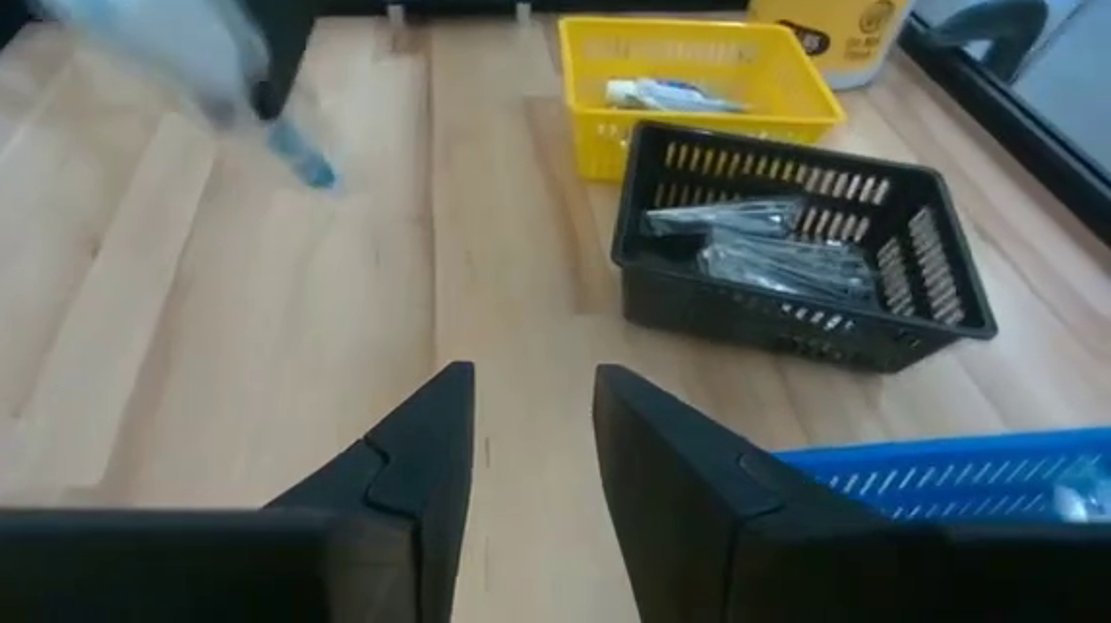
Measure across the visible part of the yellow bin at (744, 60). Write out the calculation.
Real span ~ 15.1 cm
Edge pixels: (567, 103), (811, 63)
Span in the image = sqrt((811 - 567)**2 + (103 - 63)**2) = 247 px
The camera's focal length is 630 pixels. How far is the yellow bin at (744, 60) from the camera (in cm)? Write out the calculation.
Distance = focal length * real span / span in the image = 630 * 15.1 / 247 = 38.5 cm
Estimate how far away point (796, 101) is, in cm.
38.0
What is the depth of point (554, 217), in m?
0.365
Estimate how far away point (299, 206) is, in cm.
36.7
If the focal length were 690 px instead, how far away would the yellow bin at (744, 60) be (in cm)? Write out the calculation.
Distance = focal length * real span / span in the image = 690 * 15.1 / 247 = 42.2 cm
